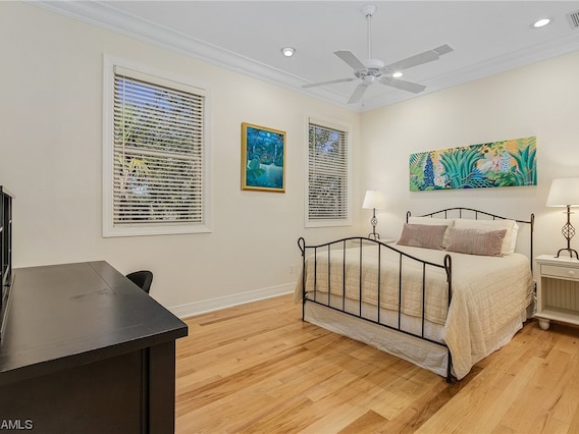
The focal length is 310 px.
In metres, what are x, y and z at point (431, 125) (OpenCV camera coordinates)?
(1.96, -1.25, 4.27)

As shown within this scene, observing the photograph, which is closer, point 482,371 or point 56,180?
point 482,371

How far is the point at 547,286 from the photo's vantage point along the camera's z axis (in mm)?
3182

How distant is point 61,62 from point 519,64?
4.60m

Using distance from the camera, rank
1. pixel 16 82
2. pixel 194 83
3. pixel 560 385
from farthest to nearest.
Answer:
1. pixel 194 83
2. pixel 16 82
3. pixel 560 385

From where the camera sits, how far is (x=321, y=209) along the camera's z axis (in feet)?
15.6

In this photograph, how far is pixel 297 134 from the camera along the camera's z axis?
4332 millimetres

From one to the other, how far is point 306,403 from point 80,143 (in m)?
2.73

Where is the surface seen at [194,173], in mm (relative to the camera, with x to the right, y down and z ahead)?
(-1034, -469, 3386)

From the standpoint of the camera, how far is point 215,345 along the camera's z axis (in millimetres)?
2615

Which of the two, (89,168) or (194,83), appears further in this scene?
(194,83)

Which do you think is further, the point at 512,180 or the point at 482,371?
the point at 512,180

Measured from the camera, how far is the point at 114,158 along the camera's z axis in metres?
2.88

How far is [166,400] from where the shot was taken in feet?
2.69

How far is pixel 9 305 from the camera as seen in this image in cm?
103

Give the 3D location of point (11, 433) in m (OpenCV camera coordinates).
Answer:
(-0.58, 0.45, 0.66)

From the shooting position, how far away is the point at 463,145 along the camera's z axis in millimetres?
3951

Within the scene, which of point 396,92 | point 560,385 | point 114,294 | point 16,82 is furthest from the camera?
point 396,92

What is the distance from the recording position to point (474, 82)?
387cm

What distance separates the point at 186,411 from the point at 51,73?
2782mm

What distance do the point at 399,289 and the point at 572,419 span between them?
1.12 metres

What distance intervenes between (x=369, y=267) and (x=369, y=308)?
1.12 ft

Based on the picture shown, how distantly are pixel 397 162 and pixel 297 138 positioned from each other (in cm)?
158
